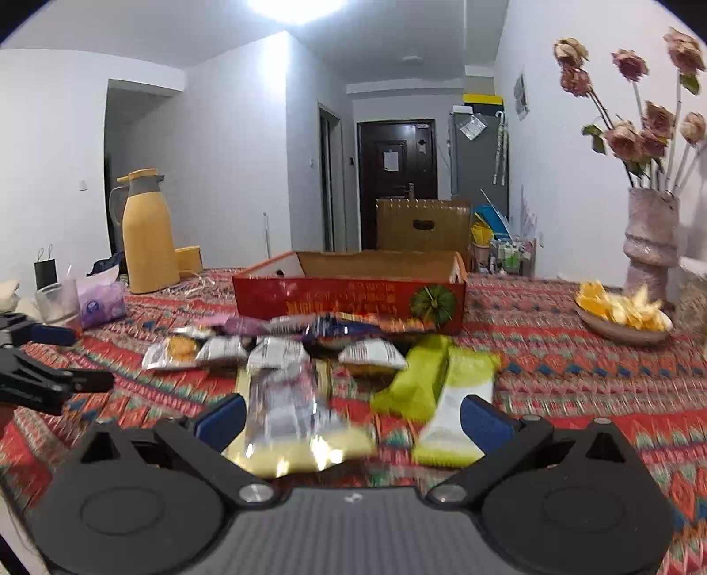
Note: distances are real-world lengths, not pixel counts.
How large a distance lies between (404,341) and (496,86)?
3.63 meters

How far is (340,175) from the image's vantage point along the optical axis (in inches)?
159.56

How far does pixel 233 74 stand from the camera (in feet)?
7.95

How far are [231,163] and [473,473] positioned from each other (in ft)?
10.98

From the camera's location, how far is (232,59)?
2364 mm

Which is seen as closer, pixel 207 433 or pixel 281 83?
pixel 207 433

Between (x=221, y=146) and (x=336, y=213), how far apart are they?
1729mm

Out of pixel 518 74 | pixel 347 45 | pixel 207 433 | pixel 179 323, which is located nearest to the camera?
pixel 207 433

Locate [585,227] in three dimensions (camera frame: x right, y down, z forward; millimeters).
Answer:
(894, -358, 1010)

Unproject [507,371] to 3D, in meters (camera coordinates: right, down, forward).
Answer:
(0.155, 0.053, 0.308)

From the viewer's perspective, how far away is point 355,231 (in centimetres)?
482.9

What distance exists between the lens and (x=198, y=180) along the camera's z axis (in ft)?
9.59

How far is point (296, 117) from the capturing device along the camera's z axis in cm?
269.1

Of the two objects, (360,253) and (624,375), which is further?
(360,253)

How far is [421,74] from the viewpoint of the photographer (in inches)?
136.16

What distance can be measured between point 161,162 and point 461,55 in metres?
3.67

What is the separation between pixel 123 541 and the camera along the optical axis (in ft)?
0.11

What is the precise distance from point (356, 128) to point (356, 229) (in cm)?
160.7

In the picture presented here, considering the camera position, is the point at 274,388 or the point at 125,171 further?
the point at 125,171

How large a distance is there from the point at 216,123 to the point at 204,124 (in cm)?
16.6

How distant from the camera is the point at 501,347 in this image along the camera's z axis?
0.36 metres

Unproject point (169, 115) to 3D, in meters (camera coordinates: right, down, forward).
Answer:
(-2.108, -2.310, 2.735)

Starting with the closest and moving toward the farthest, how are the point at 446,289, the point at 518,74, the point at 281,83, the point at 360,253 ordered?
the point at 446,289 → the point at 360,253 → the point at 518,74 → the point at 281,83
